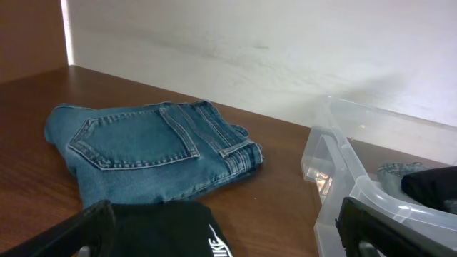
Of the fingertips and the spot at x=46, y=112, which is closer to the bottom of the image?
the fingertips

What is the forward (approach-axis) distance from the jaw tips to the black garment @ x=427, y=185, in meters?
0.212 m

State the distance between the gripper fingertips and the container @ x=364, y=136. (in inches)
16.6 in

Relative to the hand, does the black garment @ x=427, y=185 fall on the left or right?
right

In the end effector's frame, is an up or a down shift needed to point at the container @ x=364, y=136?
down

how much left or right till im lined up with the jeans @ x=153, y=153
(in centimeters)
10.2 cm left

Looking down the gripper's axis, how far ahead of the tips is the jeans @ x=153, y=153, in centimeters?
19.4 cm

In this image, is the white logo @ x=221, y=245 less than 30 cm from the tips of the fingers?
yes

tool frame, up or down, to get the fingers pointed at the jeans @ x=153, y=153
down

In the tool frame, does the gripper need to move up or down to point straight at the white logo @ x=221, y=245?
down

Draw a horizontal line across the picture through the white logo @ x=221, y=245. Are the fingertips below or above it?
above

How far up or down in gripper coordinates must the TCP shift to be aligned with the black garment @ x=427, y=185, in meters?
0.163 m down

